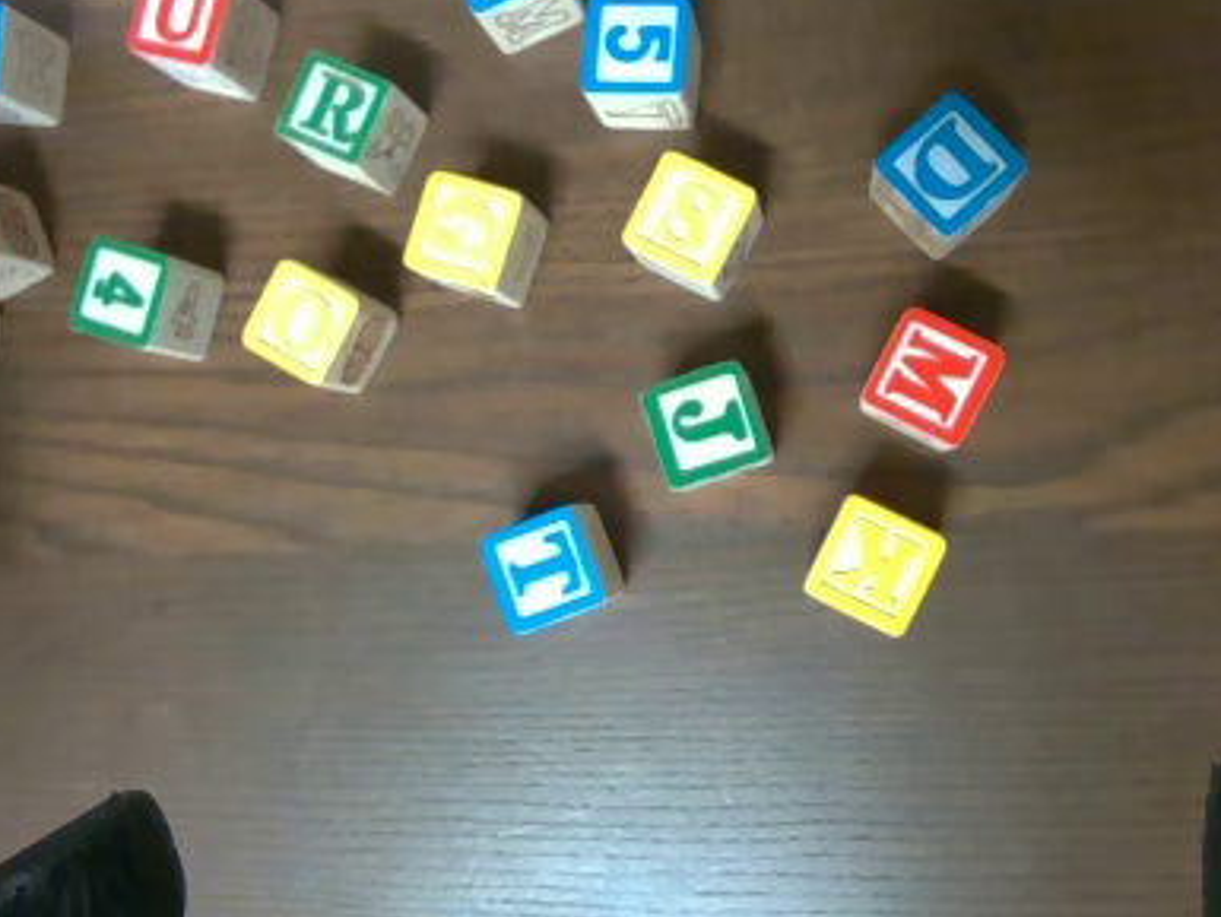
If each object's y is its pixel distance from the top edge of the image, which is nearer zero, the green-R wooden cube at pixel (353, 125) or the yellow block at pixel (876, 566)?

the green-R wooden cube

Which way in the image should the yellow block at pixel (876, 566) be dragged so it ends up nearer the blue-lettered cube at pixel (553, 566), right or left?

left

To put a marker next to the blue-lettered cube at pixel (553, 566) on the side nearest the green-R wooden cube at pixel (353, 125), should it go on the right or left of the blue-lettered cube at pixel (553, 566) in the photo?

left

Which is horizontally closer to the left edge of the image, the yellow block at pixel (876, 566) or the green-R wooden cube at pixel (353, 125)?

the green-R wooden cube

